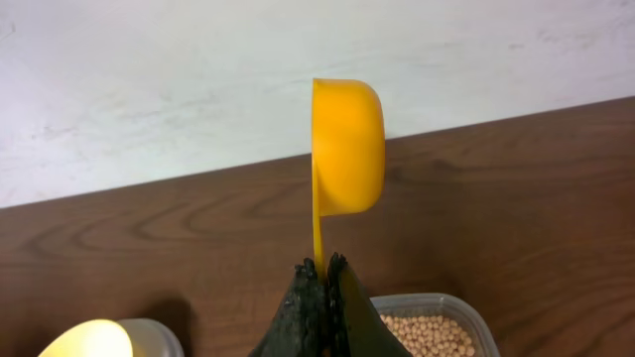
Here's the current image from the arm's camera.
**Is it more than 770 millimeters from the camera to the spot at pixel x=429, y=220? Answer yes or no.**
No.

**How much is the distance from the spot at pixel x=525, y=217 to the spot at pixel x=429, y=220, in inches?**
Roughly 5.0 inches.

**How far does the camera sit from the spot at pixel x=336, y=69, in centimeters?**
Roughly 46.3 centimeters.

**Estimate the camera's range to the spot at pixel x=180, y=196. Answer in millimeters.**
Roughly 550 millimeters.

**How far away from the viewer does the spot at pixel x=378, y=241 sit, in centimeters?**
Roughly 43.8 centimeters.

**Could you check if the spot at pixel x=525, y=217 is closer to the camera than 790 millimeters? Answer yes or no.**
Yes.

